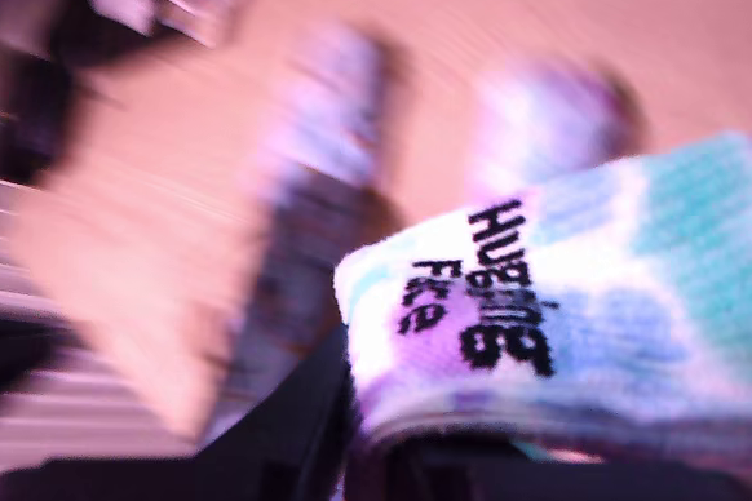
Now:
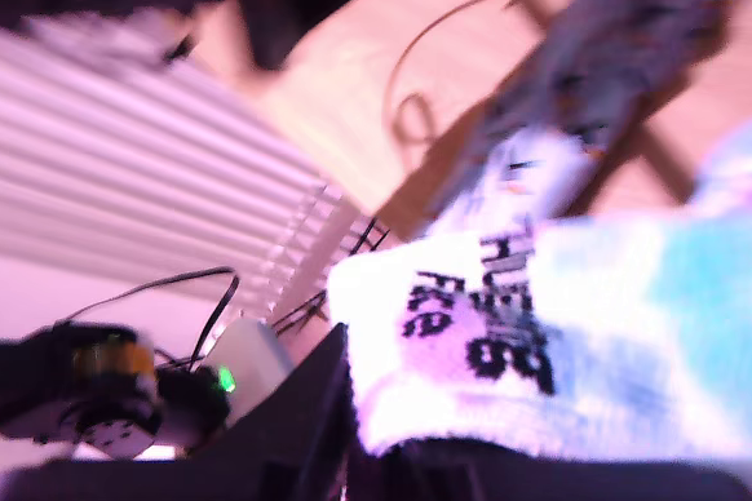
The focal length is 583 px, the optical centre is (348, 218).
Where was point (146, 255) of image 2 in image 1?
hidden
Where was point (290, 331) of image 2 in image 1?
out of view
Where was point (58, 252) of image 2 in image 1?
out of view
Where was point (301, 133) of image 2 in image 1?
[118, 348]
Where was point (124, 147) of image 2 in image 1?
hidden
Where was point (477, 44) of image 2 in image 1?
[234, 247]
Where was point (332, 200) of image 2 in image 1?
hidden
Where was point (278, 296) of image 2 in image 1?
hidden
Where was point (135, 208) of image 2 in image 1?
[28, 429]
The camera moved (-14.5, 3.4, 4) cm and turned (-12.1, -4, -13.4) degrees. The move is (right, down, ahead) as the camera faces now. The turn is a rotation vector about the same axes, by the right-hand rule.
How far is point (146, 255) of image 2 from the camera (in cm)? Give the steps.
Same point in image 1: hidden, so can't triangulate
Depth ≈ 116.6 cm
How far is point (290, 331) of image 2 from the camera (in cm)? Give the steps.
Same point in image 1: out of view, so can't triangulate
Depth ≈ 151.5 cm
